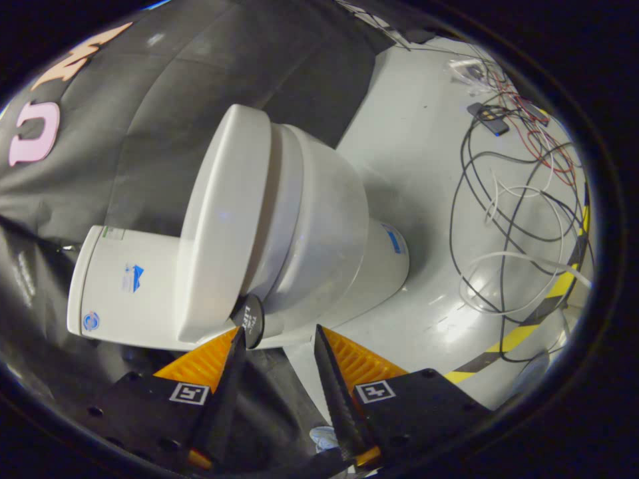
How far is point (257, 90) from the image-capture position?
0.464m

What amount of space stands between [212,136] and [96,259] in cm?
49.4

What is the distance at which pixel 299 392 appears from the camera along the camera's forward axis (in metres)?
0.620

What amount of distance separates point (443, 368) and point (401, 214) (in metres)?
0.441

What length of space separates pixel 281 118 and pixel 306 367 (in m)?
0.904

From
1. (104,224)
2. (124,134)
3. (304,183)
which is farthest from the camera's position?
(104,224)

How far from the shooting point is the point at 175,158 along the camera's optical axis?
1.621 ft

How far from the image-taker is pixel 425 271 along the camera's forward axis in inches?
17.99

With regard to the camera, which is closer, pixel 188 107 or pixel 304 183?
pixel 304 183

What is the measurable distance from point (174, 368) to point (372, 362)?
0.339 feet

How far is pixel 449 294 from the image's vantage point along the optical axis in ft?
1.319

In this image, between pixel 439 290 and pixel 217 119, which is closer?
pixel 439 290

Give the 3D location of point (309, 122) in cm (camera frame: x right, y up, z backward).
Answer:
(-1.6, 43.5, -61.6)

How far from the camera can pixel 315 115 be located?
1.986 ft

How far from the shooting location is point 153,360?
379mm

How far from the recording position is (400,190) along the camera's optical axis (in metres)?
0.539

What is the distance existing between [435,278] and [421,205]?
0.199 m

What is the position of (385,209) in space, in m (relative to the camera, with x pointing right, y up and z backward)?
(0.177, 0.092, -0.561)

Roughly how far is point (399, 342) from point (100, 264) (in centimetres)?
73.0

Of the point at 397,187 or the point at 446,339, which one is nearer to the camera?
the point at 446,339

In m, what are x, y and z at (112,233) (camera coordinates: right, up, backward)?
(-0.507, 0.025, -0.359)

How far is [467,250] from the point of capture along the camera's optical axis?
395mm

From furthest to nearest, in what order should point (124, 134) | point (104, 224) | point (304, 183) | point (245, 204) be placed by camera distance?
1. point (104, 224)
2. point (124, 134)
3. point (304, 183)
4. point (245, 204)
